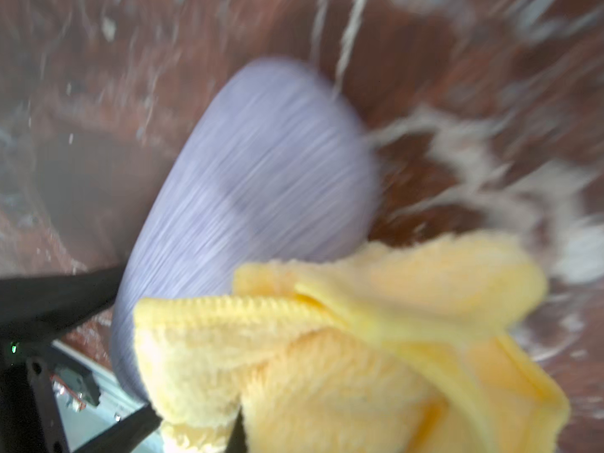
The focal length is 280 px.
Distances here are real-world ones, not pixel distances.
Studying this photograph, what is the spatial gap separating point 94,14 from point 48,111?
64mm

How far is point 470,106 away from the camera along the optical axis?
0.081m

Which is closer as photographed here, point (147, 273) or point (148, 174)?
point (147, 273)

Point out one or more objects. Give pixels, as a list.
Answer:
- yellow cloth (341, 356)

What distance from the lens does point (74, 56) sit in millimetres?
115

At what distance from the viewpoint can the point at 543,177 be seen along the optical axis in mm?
84

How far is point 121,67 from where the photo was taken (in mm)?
110

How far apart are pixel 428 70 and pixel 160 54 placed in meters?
0.092

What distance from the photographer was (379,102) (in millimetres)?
87

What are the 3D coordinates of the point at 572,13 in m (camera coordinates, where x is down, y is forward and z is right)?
(-0.044, 0.068, 0.060)

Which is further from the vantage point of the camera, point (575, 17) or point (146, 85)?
point (146, 85)

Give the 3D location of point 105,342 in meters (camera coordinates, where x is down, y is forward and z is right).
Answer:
(0.100, 0.248, -0.182)

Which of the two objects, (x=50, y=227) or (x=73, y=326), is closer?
(x=73, y=326)

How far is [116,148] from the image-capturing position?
0.131 m

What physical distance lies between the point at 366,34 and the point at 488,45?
0.030m

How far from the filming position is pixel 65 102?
0.128m

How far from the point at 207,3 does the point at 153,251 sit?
0.078 m

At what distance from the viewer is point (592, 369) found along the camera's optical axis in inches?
4.19
